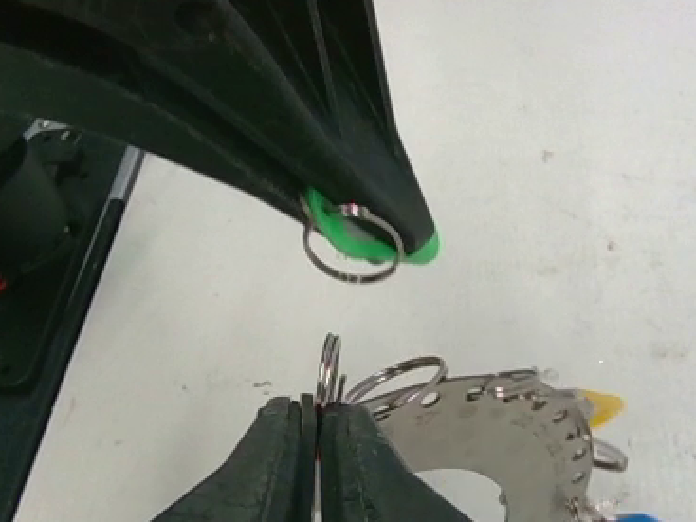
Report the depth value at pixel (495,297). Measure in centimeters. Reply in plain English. It's roughly 38.6 centimetres from the lens.
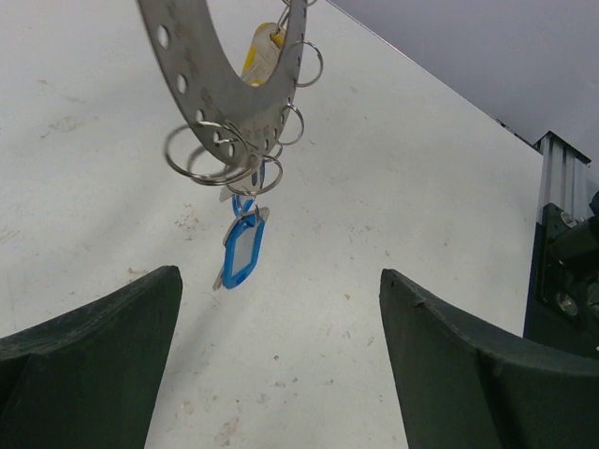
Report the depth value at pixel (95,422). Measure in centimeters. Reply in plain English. It's roughly 8.6 centimetres from the lens.
